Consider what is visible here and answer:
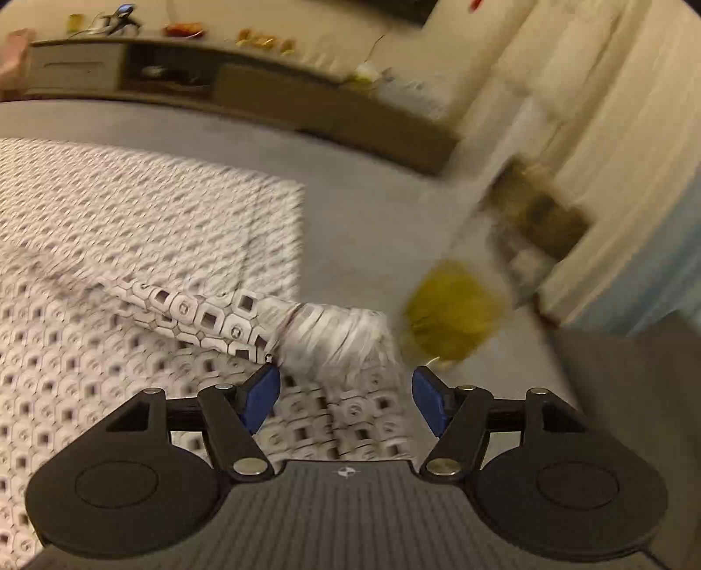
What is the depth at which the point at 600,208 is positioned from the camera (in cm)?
108.0

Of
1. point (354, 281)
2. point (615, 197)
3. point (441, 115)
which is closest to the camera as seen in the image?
point (354, 281)

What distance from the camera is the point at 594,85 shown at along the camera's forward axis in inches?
39.92

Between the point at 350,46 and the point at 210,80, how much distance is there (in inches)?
27.38

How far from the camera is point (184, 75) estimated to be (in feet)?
3.779

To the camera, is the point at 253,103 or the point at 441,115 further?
the point at 441,115

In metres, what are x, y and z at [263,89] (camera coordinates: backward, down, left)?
(-1.138, -0.852, 0.356)

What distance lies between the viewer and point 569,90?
105.6 centimetres

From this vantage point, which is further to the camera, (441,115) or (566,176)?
(441,115)

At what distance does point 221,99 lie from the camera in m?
1.134

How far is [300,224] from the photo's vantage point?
351 millimetres

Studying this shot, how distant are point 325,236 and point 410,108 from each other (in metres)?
1.446

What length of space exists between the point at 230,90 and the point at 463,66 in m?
1.195

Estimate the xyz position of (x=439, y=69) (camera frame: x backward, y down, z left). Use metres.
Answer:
(-1.395, -1.191, -0.473)

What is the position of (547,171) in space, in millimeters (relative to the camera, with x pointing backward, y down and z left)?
(-1364, -631, -1000)

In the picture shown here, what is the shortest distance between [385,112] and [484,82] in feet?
2.387

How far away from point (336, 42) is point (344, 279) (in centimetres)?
151.4

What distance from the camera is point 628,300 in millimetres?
1013

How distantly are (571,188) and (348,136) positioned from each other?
1.069 meters

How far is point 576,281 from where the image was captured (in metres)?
1.191

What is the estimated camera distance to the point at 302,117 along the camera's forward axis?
4.123 feet

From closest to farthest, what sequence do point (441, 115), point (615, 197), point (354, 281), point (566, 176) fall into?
point (354, 281) → point (615, 197) → point (566, 176) → point (441, 115)
